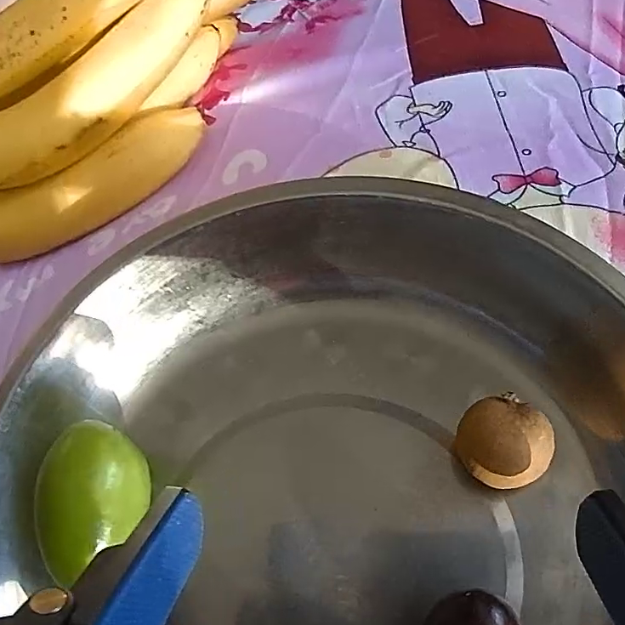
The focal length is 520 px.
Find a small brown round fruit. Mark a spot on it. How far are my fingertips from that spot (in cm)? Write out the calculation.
Where the fingertips would meet: at (388, 491), depth: about 12.9 cm
Small brown round fruit: at (504, 440), depth: about 13.3 cm
Forward = object depth - fingertip depth = 13.3 - 12.9 = 0.4 cm
Right of the fingertips: about 3.0 cm
Down from the fingertips: about -1.2 cm
Distance = sqrt(forward^2 + right^2 + down^2) = sqrt(0.4^2 + 3.0^2 + (-1.2)^2) = 3.3 cm
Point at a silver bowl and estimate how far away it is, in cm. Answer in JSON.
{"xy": [292, 348], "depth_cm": 17.2}
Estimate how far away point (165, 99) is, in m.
0.210
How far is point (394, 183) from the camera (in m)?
0.156
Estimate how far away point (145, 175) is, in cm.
20.7
